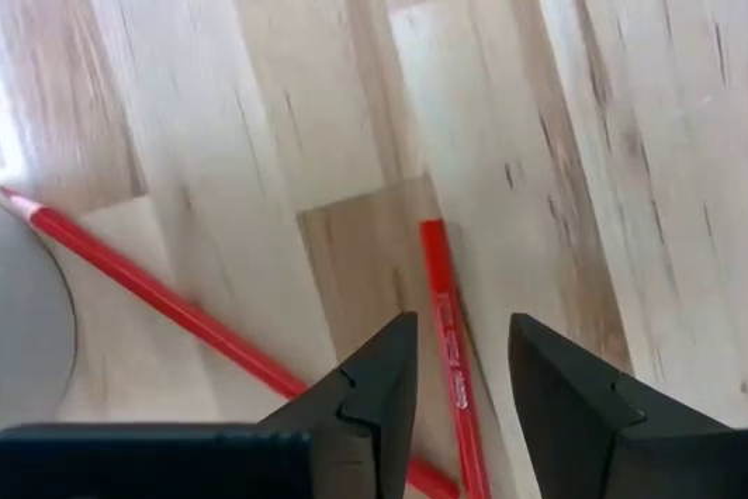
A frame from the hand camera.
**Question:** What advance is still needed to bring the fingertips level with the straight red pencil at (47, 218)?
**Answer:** 4.3 centimeters in the pointing direction.

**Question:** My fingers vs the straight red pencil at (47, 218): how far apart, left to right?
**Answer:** Should be 13.3 centimeters to the left.

